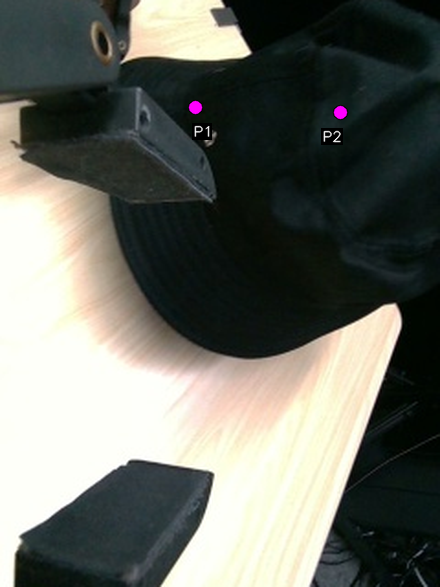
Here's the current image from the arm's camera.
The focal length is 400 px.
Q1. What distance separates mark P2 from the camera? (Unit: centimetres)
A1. About 18.2 cm from the camera.

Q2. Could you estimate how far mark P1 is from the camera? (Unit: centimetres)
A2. Approximately 23.5 cm.

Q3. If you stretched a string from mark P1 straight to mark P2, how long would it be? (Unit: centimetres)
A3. About 9.2 cm.

